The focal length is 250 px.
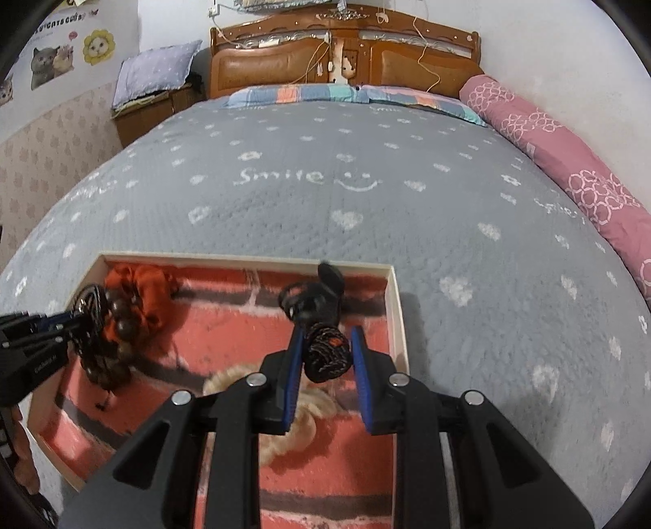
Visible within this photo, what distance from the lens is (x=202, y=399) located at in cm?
6.9

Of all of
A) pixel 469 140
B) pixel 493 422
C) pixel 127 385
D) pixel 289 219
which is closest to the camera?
pixel 493 422

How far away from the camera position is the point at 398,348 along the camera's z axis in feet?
0.518

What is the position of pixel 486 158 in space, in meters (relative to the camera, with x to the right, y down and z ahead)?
(0.434, -0.293, 0.531)

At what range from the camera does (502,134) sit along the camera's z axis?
0.797 m

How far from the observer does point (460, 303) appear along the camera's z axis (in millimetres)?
215

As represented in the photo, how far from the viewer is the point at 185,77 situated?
1.016 metres

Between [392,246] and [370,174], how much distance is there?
18.8cm

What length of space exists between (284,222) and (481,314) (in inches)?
9.47

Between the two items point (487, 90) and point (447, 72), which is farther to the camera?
point (447, 72)

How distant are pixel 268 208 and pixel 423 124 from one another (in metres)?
0.720

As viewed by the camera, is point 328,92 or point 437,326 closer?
point 437,326

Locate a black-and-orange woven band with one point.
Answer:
(328, 354)

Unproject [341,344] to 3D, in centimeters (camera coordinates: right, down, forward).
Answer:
(0.7, 3.7, 11.5)

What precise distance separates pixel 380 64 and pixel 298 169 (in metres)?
1.285

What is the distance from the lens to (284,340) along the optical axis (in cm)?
18.6

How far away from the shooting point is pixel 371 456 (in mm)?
126

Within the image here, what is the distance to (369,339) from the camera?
7.41 inches
